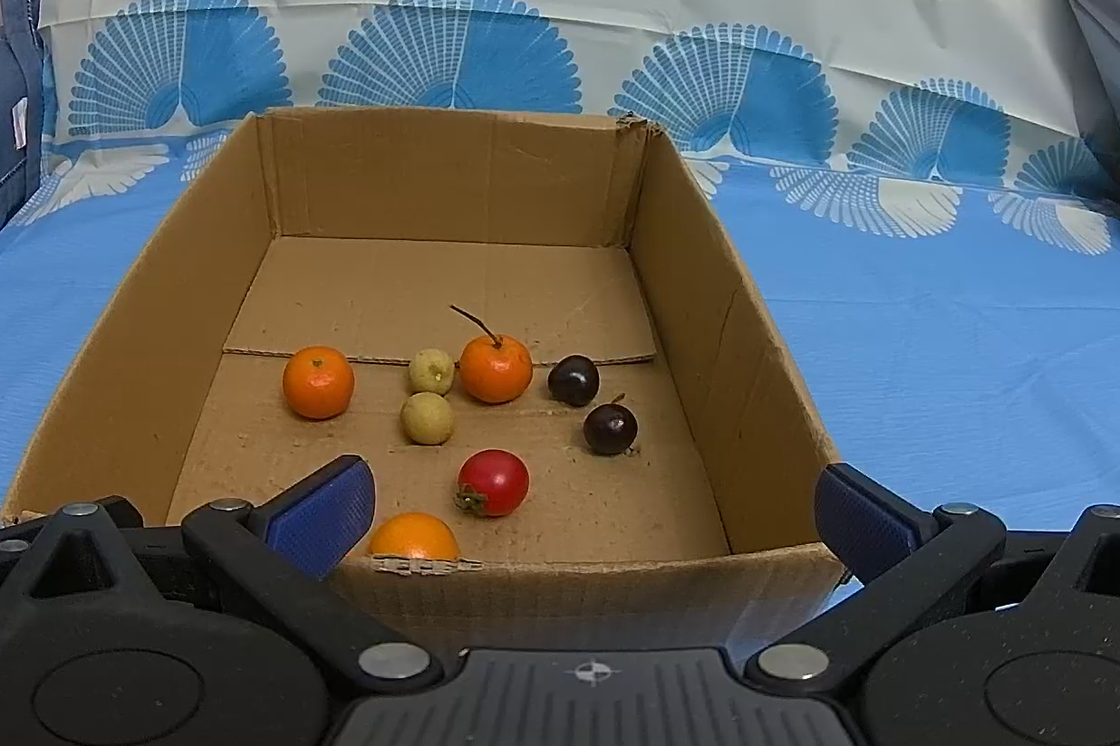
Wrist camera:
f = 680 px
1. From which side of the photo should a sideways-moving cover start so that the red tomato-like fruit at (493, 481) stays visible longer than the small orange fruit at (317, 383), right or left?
left
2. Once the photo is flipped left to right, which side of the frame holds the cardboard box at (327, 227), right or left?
right
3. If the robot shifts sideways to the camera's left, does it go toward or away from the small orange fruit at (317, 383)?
toward
